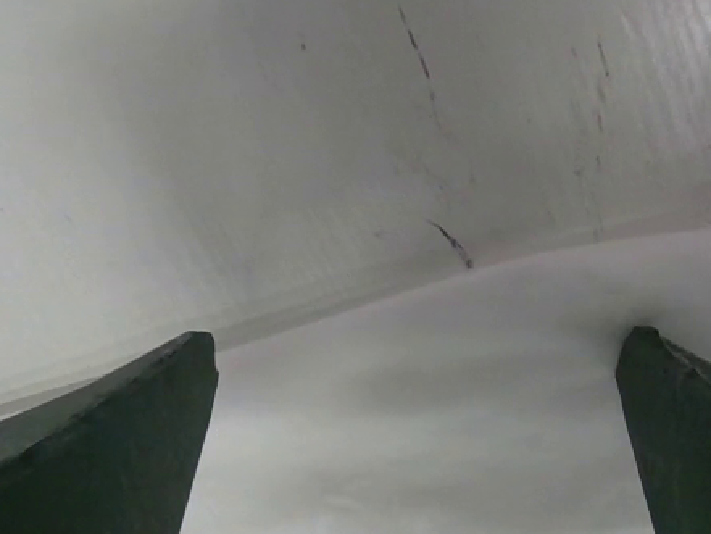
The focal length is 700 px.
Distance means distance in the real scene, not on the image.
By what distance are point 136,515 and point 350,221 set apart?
74 millimetres

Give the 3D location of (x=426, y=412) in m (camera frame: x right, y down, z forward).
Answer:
(0.018, 0.035, 0.169)

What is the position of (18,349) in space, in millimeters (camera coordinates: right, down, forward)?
(-93, 23, 203)

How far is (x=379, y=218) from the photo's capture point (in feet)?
0.504

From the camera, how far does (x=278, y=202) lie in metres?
0.160

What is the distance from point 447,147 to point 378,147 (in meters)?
0.015

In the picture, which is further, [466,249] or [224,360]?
[224,360]

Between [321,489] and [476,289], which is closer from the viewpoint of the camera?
[476,289]

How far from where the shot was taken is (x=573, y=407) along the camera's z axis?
0.157 metres

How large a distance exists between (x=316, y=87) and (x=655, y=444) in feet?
0.316

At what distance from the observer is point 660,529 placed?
12.1cm

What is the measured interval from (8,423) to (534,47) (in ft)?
0.348

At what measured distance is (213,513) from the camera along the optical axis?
205mm

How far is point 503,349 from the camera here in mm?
157

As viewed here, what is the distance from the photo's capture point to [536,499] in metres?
0.169

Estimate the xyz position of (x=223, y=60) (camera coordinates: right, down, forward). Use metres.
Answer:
(-0.027, -0.044, 0.150)

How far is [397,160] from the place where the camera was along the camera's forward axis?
0.147 metres

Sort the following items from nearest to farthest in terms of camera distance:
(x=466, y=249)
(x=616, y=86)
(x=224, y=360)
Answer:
(x=616, y=86)
(x=466, y=249)
(x=224, y=360)

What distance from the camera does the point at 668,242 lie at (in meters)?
0.136

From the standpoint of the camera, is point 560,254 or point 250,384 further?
point 250,384

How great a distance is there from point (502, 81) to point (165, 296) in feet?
0.325

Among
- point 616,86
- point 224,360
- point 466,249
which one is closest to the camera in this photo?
point 616,86

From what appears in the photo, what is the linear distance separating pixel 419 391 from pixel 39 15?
0.121 metres
